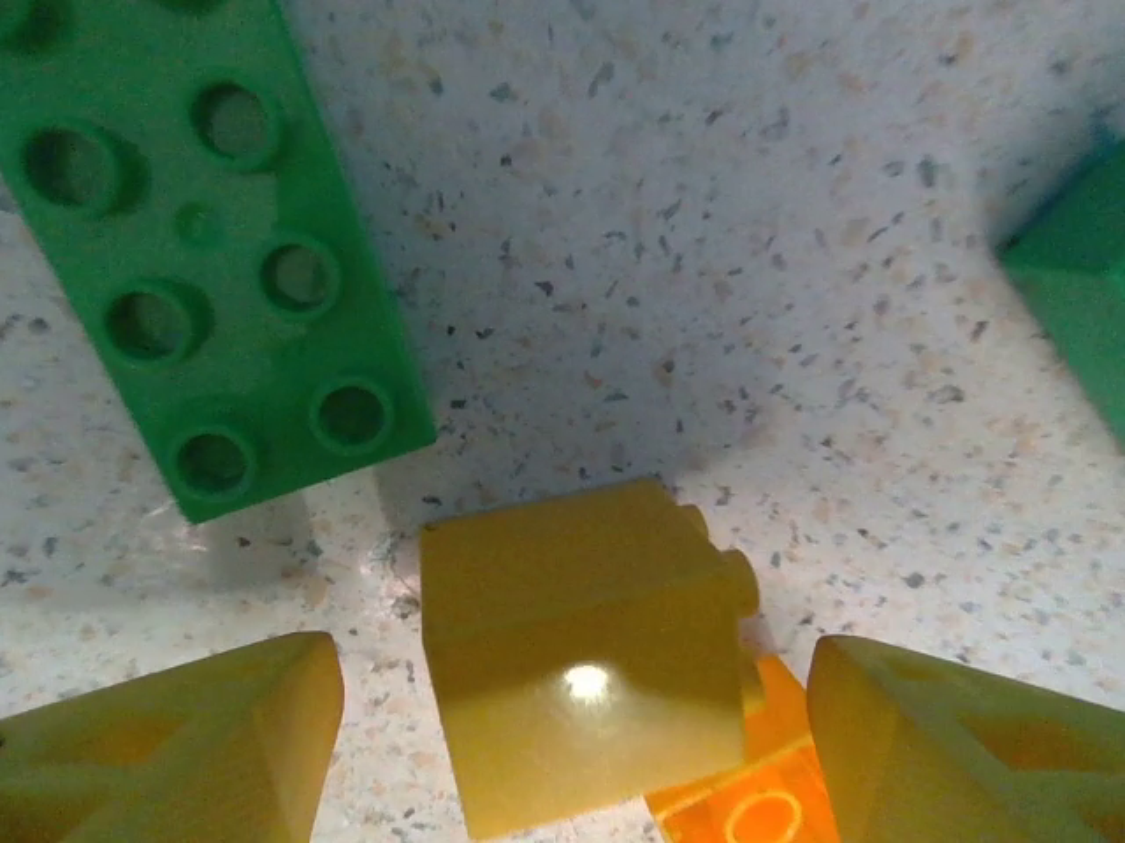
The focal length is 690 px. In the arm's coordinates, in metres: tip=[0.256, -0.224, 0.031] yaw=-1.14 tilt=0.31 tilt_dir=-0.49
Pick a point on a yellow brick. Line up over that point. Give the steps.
Yellow brick: at (580, 650)
Where the gripper would land: (571, 671)
Offset right in the picture ≈ -0.001 m
Offset up in the picture ≈ 0.010 m
Picture right, in the arm's axes = (cos(yaw), sin(yaw)) = (cos(-1.14), sin(-1.14)) = (0.418, -0.909)
Picture up, in the arm's axes = (-sin(yaw), cos(yaw)) = (0.909, 0.418)
Move = offset right × picture right + offset up × picture up = -0.001 × (0.418, -0.909) + 0.010 × (0.909, 0.418) = (0.009, 0.005) m
Target = tip + move = (0.256, -0.224) + (0.009, 0.005) = (0.265, -0.219) m
Distance to move = √(0.009² + 0.005²) = 0.010 m
Lined up before the move (within 0.02 m)? 0.010 < 0.02, so yes
